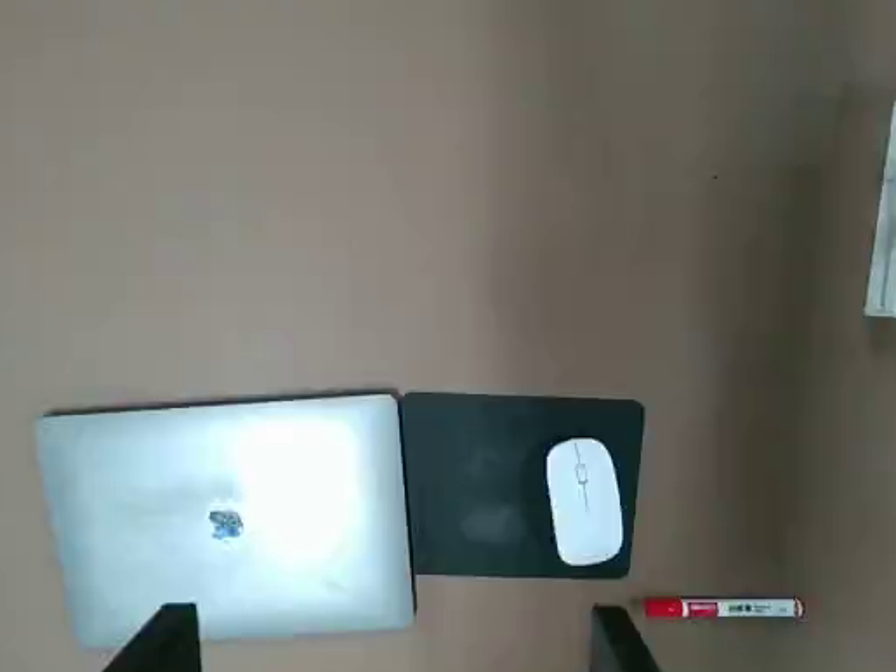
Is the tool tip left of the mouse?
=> yes
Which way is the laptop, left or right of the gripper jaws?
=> left
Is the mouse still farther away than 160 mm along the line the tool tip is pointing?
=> yes
